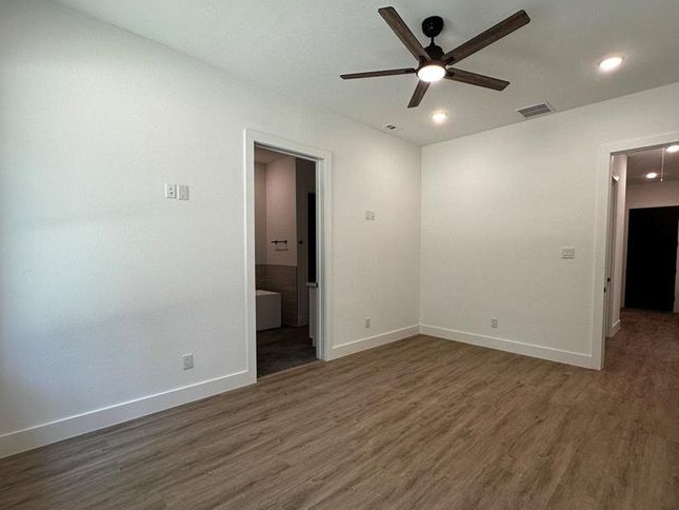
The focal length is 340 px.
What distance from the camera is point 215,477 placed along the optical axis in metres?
1.90

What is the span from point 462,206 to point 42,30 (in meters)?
4.19

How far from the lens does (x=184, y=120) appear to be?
112 inches

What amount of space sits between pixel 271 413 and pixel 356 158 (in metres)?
2.90

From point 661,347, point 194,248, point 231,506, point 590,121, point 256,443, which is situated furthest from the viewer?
point 661,347

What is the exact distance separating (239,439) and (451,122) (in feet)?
12.6

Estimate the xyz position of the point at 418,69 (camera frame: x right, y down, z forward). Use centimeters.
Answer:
(52, -119, 224)

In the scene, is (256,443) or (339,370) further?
(339,370)

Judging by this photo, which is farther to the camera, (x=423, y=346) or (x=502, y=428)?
(x=423, y=346)

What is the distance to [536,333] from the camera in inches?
150

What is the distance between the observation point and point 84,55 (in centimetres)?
245

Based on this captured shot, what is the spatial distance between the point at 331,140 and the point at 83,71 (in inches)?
84.0

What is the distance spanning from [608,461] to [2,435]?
3592 millimetres

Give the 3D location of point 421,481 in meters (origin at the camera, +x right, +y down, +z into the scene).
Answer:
(0.46, 1.24, 1.80)

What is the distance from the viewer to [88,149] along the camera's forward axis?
2.43 metres

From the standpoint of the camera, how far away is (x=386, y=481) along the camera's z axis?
1.81 meters

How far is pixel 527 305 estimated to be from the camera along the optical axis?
390 centimetres

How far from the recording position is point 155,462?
6.78 feet

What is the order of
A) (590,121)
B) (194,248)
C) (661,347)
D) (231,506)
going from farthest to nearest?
(661,347), (590,121), (194,248), (231,506)

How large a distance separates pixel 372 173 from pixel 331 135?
75cm

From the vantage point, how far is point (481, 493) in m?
1.68

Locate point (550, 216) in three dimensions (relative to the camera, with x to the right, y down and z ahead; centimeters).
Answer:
(241, -43, 376)

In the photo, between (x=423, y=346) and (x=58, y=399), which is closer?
(x=58, y=399)
